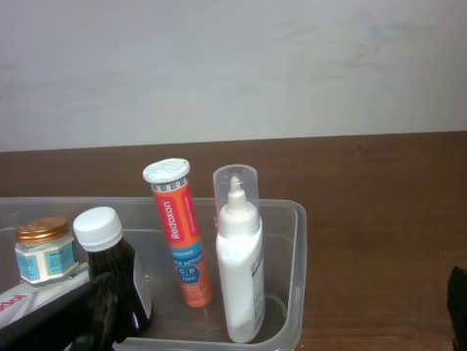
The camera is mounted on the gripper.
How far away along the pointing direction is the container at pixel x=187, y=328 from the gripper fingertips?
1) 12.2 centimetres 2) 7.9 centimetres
1
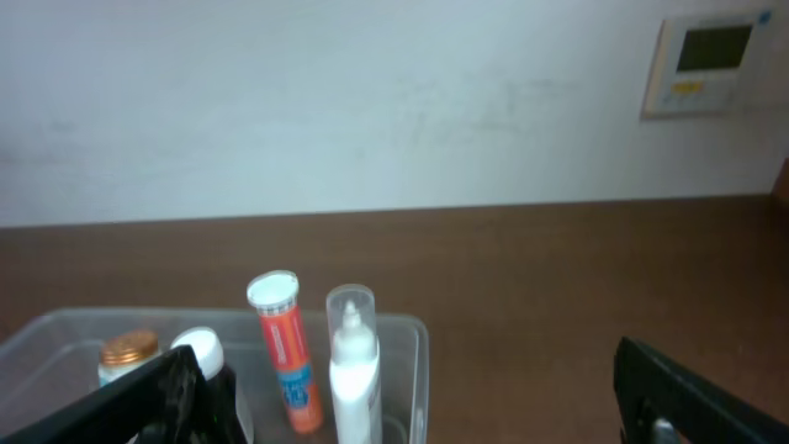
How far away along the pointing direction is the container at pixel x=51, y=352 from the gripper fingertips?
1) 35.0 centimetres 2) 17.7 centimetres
2
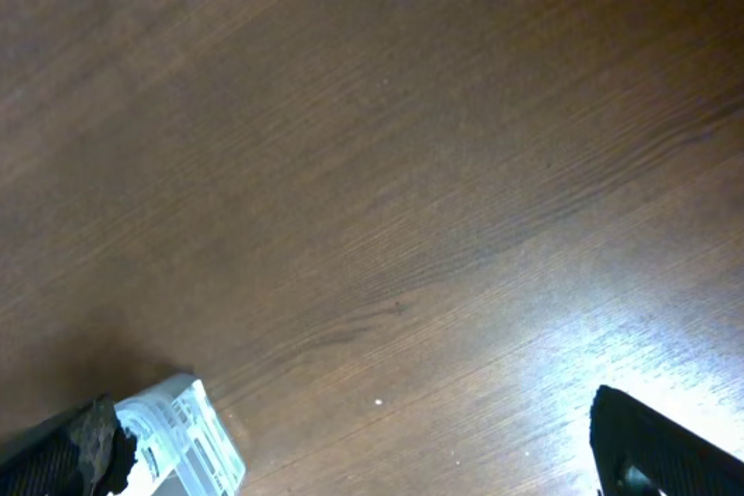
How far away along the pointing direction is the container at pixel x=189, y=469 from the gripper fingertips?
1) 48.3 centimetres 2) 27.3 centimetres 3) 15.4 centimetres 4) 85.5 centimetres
3
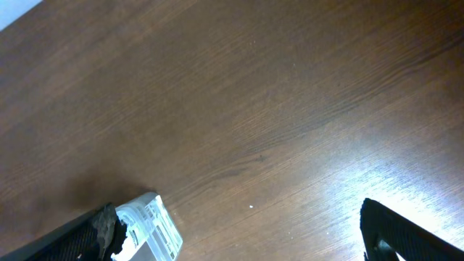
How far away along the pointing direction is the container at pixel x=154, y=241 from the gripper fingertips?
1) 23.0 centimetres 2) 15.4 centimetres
2
